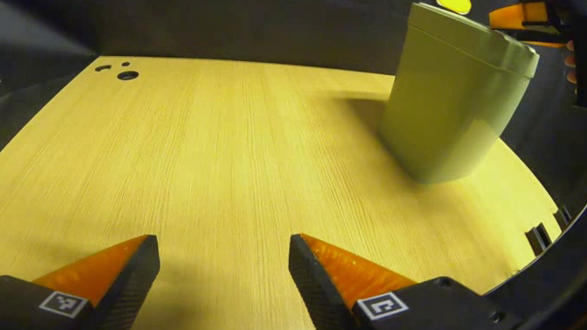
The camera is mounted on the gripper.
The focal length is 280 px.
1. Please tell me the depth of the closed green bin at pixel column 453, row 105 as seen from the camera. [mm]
It's roughly 357 mm from the lens.
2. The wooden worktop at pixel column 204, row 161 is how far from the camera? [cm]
Around 40.5 cm.
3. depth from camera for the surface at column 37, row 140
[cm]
Somewhere near 32.3 cm.
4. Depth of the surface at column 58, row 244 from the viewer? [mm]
The depth is 230 mm.
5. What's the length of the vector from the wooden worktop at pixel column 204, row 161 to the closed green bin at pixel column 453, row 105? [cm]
Just about 38.5 cm.
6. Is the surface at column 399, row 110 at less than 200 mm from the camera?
No.
